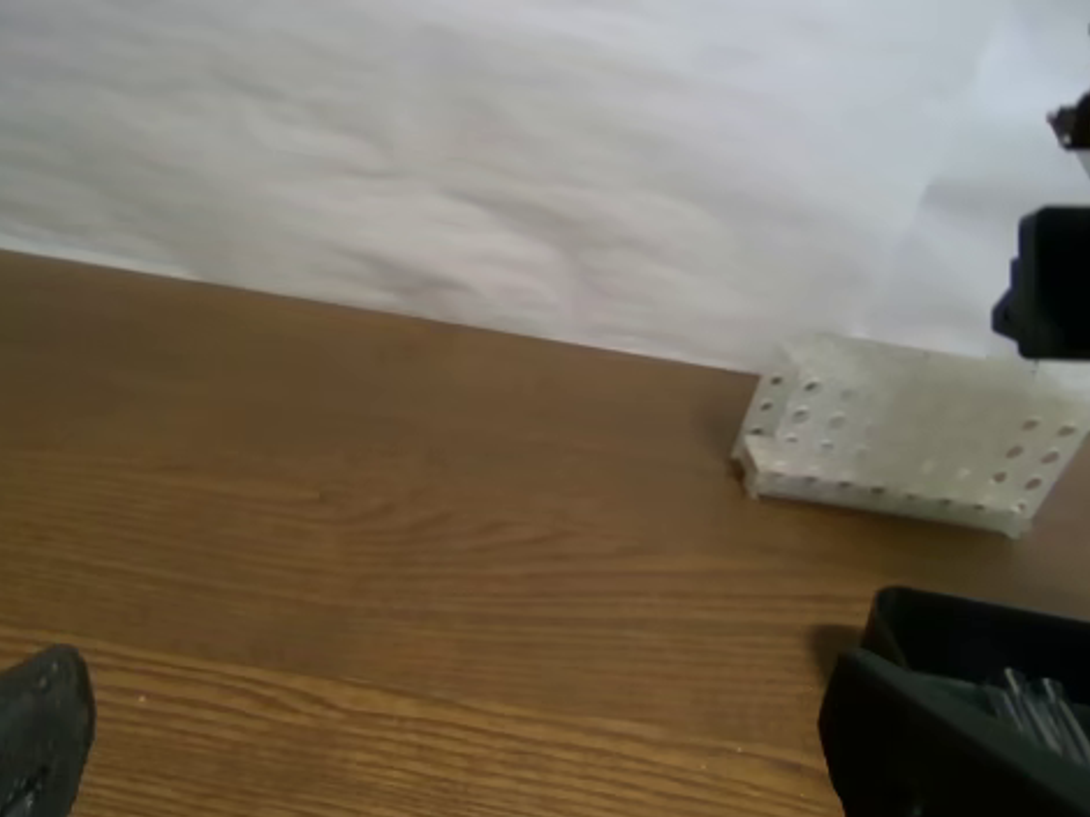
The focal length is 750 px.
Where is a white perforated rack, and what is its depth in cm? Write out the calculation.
Position in the image: (892, 429)
Edges: (902, 514), (926, 351)
Size in the image = √((926 - 902)² + (514 - 351)²) = 165 px
True size ≈ 10.3 cm
Depth = focal length × true size / size in the image = 750 × 10.3 / 165 = 46.8 cm
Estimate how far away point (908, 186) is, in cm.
55.4
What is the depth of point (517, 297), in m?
0.62
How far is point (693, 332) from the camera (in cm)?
61.8
